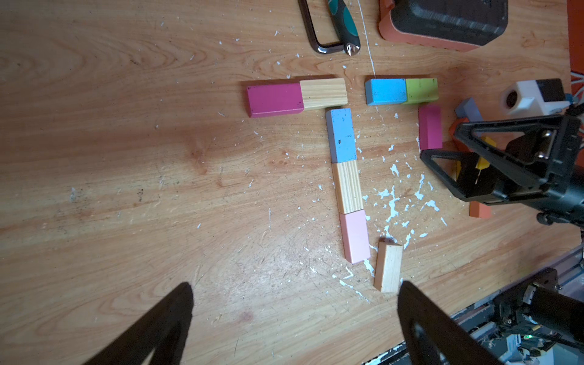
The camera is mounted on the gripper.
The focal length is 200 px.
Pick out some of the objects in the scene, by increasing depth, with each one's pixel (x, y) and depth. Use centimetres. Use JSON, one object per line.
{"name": "pink wooden block", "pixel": [269, 100], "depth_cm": 22.0}
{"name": "natural wooden block", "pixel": [317, 93], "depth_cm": 23.9}
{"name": "blue wooden block", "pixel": [340, 132], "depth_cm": 24.9}
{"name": "natural wooden block", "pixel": [348, 191], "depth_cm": 25.3}
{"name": "pink wooden block", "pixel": [354, 230], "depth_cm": 25.6}
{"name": "black and orange case", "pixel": [461, 25], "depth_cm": 26.5}
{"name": "blue wooden block", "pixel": [379, 91], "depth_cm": 27.0}
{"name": "natural wooden block", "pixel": [387, 279], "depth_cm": 27.3}
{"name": "green wooden block", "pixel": [419, 91], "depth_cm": 29.2}
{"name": "pink wooden block", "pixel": [430, 131], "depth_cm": 30.1}
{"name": "blue wooden block", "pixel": [468, 109], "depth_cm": 32.6}

